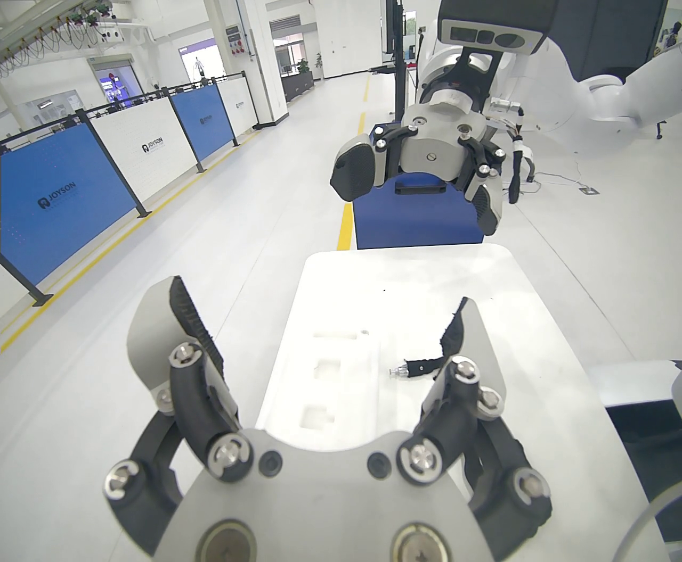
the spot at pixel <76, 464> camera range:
104 centimeters
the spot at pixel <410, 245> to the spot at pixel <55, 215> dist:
310 centimeters
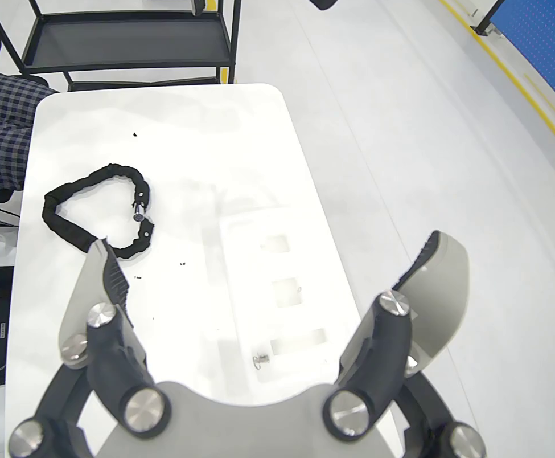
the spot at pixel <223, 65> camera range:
107 centimeters
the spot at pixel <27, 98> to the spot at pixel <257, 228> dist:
72 centimeters
